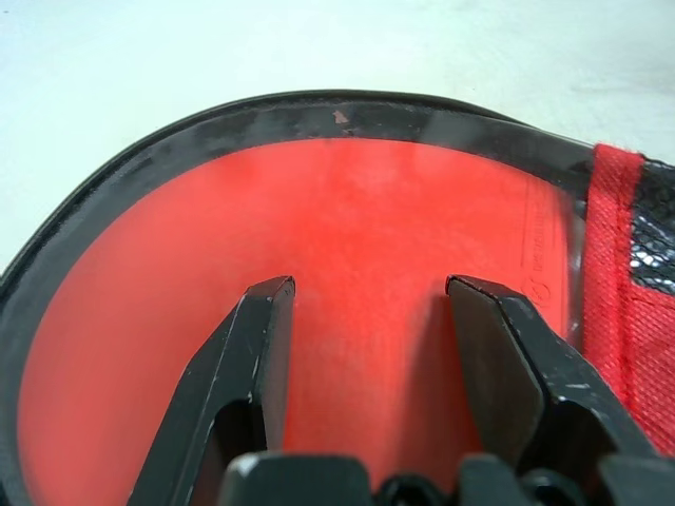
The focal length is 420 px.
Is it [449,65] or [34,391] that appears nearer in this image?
[34,391]

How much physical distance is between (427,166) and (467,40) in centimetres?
10.7

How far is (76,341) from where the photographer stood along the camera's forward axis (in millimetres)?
109

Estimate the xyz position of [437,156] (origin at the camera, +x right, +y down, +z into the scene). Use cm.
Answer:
(3.3, -3.3, 13.7)

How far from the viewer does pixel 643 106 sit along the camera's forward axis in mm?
159

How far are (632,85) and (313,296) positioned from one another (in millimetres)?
163

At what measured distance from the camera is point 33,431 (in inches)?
3.69

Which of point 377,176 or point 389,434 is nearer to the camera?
point 389,434

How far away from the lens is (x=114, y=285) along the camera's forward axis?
4.71 inches

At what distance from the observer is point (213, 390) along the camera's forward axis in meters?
0.062

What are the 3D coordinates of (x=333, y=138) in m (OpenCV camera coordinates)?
(-0.002, -0.040, 0.142)

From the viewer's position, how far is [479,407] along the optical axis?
0.081 m

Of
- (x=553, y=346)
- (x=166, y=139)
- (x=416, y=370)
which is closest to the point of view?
(x=553, y=346)

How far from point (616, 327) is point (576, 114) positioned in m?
0.095

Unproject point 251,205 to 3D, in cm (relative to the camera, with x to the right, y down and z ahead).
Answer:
(-2.8, -1.7, 13.6)

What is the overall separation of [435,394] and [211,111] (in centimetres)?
12.4

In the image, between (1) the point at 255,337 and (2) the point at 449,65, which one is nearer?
(1) the point at 255,337

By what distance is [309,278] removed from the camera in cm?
12.0

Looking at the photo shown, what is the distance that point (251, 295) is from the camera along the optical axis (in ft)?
0.263

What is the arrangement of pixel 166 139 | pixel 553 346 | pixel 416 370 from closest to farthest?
pixel 553 346 < pixel 416 370 < pixel 166 139

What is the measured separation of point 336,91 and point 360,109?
0.065 feet

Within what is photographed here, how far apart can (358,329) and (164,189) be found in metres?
0.079

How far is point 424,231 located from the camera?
125mm
